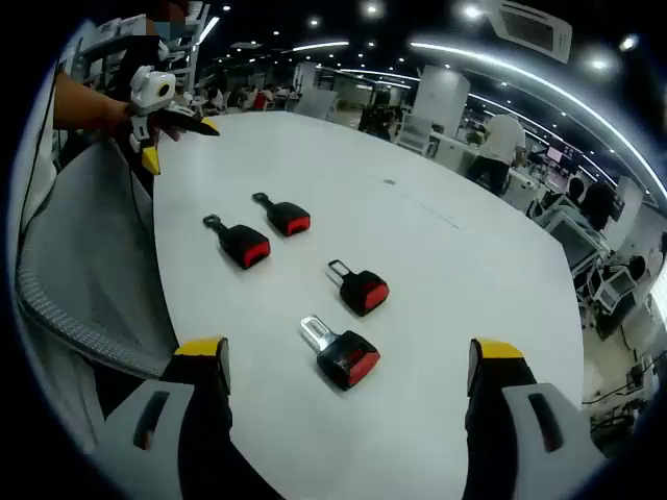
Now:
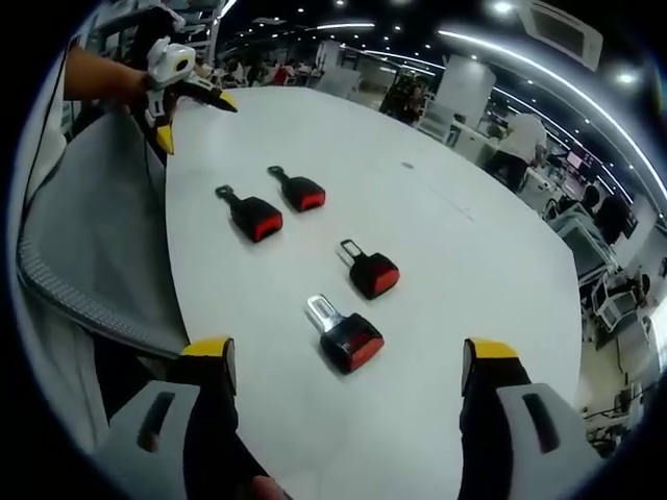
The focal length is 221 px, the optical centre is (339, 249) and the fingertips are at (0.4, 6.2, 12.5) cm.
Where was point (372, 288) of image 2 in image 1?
[363, 304]
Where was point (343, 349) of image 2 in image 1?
[340, 366]
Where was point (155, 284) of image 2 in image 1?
[149, 315]
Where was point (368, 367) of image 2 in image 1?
[366, 381]
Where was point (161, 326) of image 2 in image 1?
[156, 353]
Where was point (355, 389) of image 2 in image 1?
[355, 403]
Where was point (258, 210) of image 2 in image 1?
[246, 238]
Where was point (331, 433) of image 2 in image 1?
[336, 449]
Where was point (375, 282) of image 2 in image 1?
[365, 299]
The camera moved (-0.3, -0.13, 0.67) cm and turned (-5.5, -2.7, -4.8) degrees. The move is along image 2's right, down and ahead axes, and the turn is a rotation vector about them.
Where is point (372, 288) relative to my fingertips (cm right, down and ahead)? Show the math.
Match in image 1: (363, 304)
Lens distortion: small
With the camera's turn undone = (363, 304) rotated by (5.5, 2.7, 4.8) degrees = (369, 284)
Shift in y = 284 - 288 = -4 px, too small to triangulate
Depth ≈ 26.6 cm
Right of the camera = (x - centre x) × depth / focal length = (372 - 339) × 26.6 / 221 = 4.0 cm
Down from the camera = (y - centre y) × depth / focal length = (288 - 249) × 26.6 / 221 = 4.7 cm
From the fingertips = (right, down, depth) - fingertips = (4.0, 4.7, 26.6) - (0.4, 6.2, 12.5) = (3.6, -1.5, 14.1) cm
Is that point where the fingertips would close? no
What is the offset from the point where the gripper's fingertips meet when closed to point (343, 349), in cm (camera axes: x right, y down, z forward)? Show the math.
Match in image 1: (340, 366)
Lens distortion: small
With the camera's turn undone = (340, 366) rotated by (5.5, 2.7, 4.8) degrees = (342, 340)
Shift in y = 340 - 349 = -9 px, too small to triangulate
Depth ≈ 19.7 cm
Right of the camera ≈ 0.4 cm
Down from the camera ≈ 9.6 cm
From the fingertips = (right, down, depth) - fingertips = (0.4, 9.6, 19.7) - (0.4, 6.2, 12.5) = (0.0, 3.4, 7.2) cm
Is that point where the fingertips would close? no
